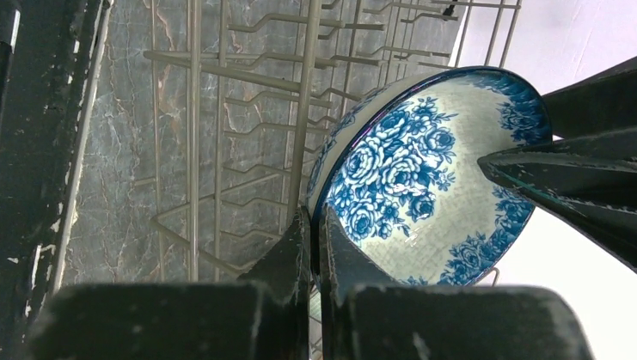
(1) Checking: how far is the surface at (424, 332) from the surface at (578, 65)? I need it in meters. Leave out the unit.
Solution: 0.869
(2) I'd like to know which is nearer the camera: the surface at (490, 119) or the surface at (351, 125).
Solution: surface at (351, 125)
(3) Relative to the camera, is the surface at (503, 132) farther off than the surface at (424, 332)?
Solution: yes
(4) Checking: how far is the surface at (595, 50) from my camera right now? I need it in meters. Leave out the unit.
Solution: 0.693
